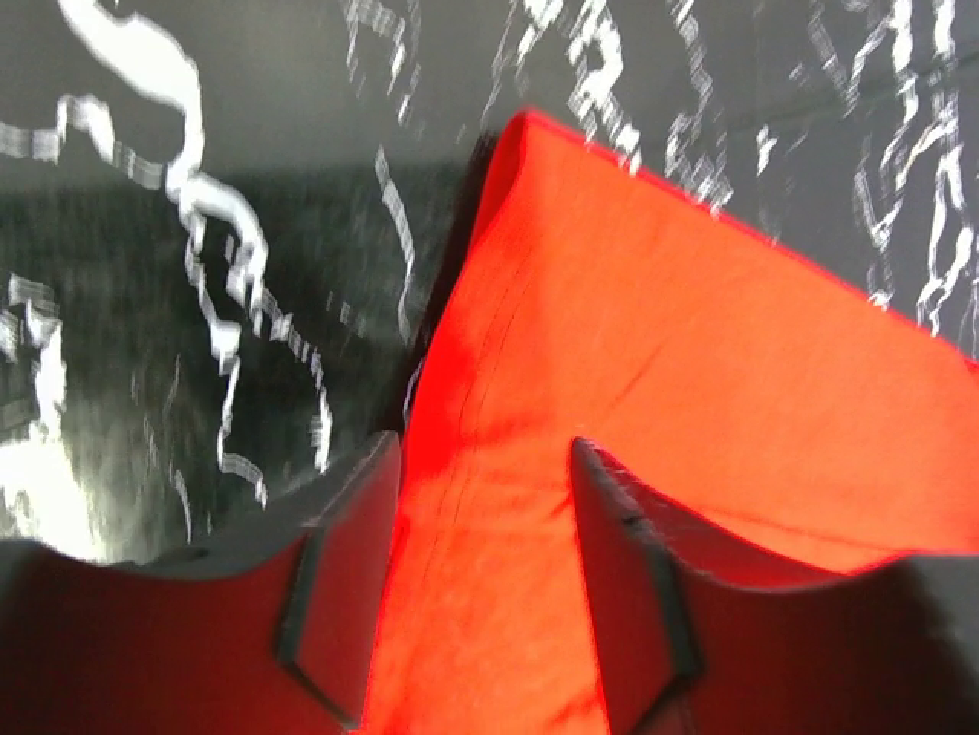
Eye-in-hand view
(1) How far ahead of the fingertips is the red cloth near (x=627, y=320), measured along the gripper's pointing direction?
Solution: 6.8 cm.
(2) Which side of the fingers is the red cloth on, and how far over?
Solution: Right: 4.9 cm.
